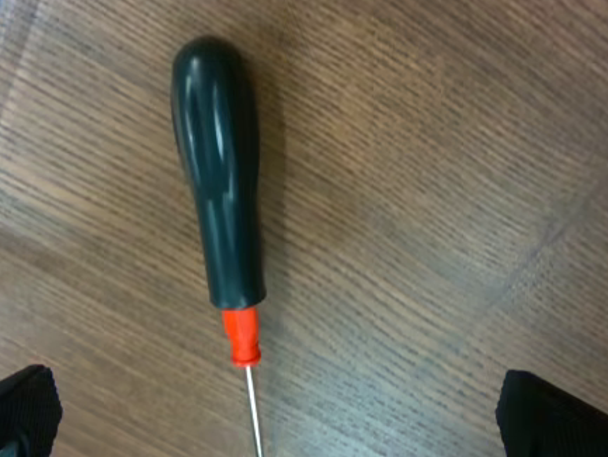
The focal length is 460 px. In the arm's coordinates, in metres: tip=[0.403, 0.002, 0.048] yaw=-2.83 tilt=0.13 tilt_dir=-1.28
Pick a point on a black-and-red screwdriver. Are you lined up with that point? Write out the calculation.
Black-and-red screwdriver: pixel (214, 100)
Where the gripper would land: (279, 276)
Error right in the picture ≈ -0.017 m
Error up in the picture ≈ 0.057 m
Picture right, in the arm's axes = (cos(yaw), sin(yaw)) = (cos(-2.83), sin(-2.83)) = (-0.952, -0.307)
Picture up, in the arm's axes = (-sin(yaw), cos(yaw)) = (0.307, -0.952)
Move = error right × picture right + error up × picture up = -0.017 × (-0.952, -0.307) + 0.057 × (0.307, -0.952) = (0.034, -0.049) m
Goal = tip + move = (0.403, 0.002) + (0.034, -0.049) = (0.437, -0.047) m
Distance to move = √(0.034² + (-0.049)²) = 0.060 m
Lined up (within 0.02 m)? 0.060 ≥ 0.02, so no
